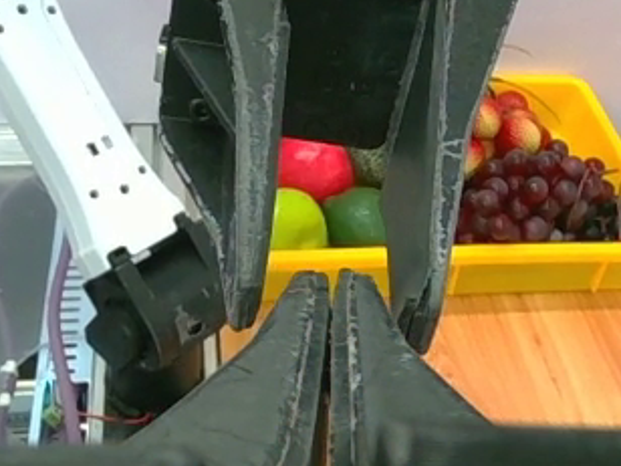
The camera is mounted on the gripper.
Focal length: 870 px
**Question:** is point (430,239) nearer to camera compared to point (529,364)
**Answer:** yes

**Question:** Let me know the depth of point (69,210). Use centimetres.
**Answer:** approx. 51.2 cm

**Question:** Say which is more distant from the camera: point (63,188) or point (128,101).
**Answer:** point (128,101)

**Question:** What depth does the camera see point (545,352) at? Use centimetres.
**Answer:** approx. 67.9 cm

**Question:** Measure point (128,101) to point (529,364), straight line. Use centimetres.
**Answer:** approx. 44.7 cm

